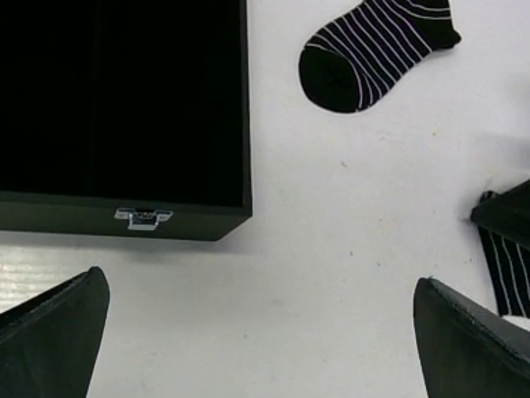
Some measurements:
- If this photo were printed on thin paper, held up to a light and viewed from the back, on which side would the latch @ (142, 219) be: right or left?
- right
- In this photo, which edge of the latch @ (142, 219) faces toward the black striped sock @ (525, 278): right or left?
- right
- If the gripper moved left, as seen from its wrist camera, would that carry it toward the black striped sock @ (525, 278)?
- no
